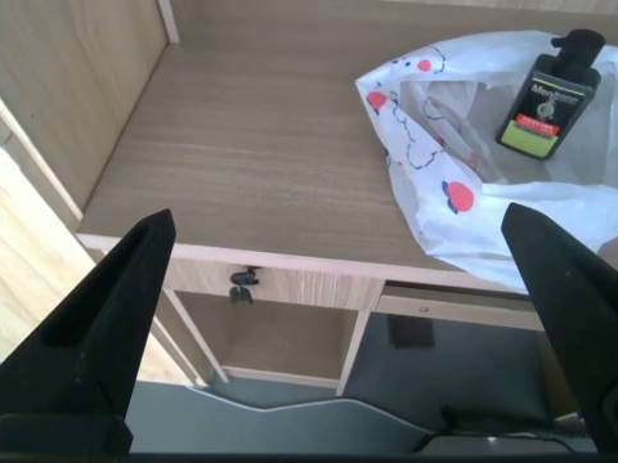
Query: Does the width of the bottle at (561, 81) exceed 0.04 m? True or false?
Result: True.
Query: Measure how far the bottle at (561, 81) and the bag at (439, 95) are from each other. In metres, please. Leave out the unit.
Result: 0.145
